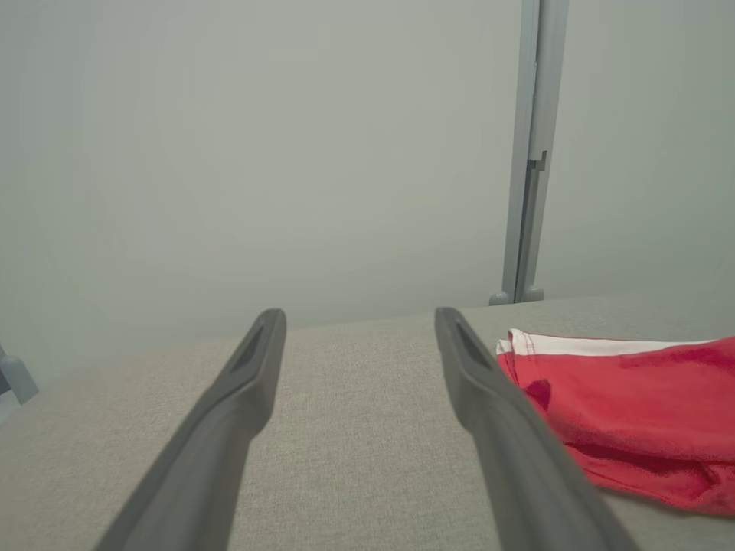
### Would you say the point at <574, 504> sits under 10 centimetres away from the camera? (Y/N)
Y.

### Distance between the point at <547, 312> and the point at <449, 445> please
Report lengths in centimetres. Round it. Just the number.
22

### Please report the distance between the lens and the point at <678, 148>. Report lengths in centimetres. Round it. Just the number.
64

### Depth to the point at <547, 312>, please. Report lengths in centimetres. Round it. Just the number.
41

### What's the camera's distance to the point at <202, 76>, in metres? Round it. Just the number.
0.51

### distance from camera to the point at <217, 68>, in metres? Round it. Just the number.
0.51

